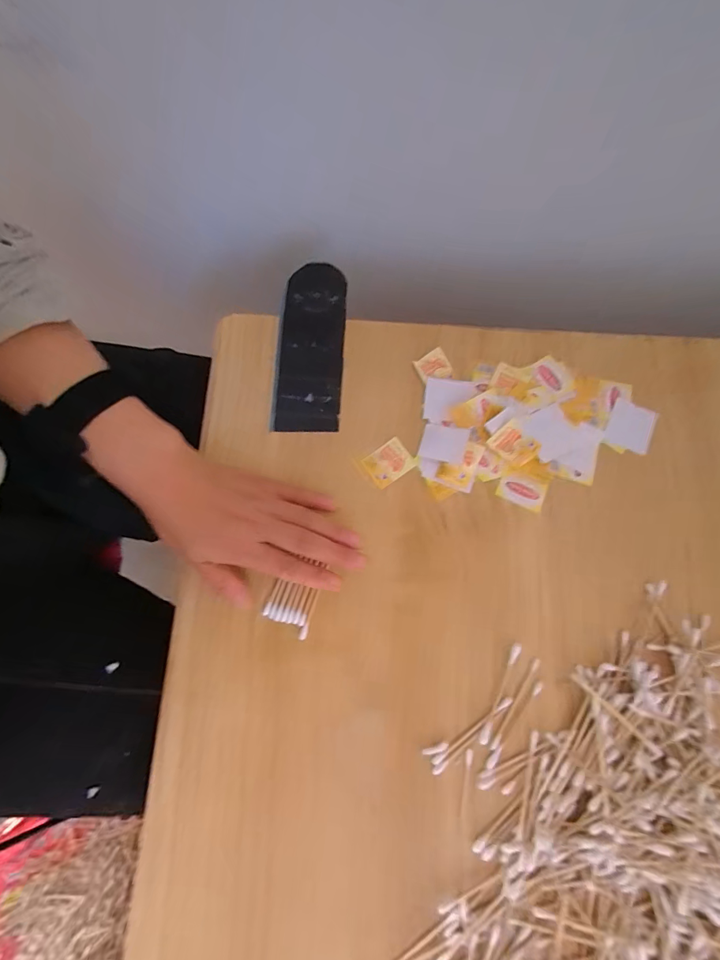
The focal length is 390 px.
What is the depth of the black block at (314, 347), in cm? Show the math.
Edges: (318, 263), (304, 432)
Actual size ~ 15.9 cm
Size in pixels = sqrt((318 - 304)**2 + (432 - 263)**2) = 170 px
Depth = focal length * actual size / size in pixels = 390 * 15.9 / 170 = 36.5 cm
